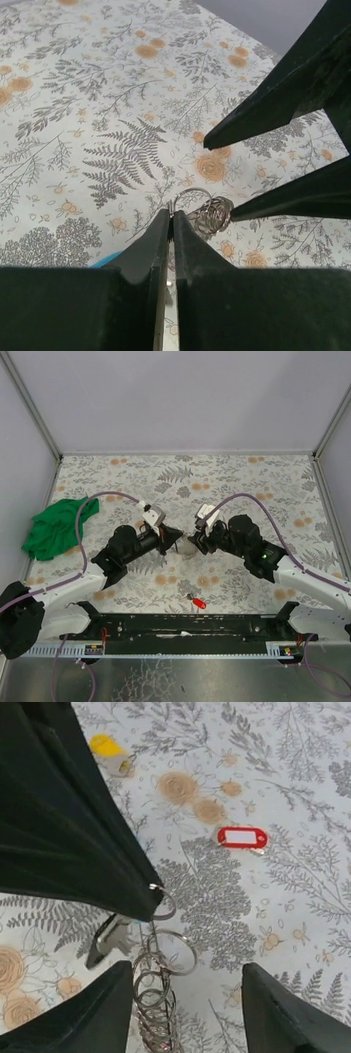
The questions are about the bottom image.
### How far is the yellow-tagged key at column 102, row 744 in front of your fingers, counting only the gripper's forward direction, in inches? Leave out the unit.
12.6

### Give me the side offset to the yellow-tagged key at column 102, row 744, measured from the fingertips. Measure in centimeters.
8.7 left

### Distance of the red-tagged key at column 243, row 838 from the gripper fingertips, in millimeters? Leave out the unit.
267

